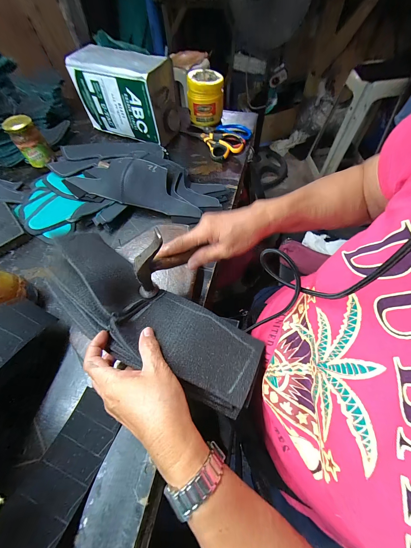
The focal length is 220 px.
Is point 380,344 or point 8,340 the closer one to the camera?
point 380,344

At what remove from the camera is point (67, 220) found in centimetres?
46.3

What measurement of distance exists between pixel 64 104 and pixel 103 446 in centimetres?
86.4

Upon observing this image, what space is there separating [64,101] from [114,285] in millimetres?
706

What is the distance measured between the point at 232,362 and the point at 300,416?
0.264 feet

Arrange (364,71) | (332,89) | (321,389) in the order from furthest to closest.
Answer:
(332,89) → (364,71) → (321,389)

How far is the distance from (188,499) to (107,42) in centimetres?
242.7

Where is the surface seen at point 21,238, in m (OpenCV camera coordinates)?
(-0.367, -0.071, 0.441)

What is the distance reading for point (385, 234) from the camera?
0.18 metres

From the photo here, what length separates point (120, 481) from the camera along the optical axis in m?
0.25

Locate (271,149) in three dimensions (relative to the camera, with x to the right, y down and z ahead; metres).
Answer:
(0.492, -0.930, 1.648)

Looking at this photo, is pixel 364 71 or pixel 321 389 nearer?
pixel 321 389

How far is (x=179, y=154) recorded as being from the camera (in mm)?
565

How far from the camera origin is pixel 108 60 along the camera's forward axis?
49.1 cm

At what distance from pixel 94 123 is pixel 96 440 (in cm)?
74.5

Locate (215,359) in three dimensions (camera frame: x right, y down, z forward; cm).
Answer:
(1.1, 9.7, 25.1)

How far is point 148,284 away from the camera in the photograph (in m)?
0.32

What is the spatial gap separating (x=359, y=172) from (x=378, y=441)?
0.31 m

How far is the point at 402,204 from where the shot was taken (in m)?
0.18

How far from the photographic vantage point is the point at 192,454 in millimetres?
181

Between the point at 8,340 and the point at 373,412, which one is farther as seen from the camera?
the point at 8,340

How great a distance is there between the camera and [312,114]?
1503mm

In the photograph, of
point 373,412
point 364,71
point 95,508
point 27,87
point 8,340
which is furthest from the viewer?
point 364,71
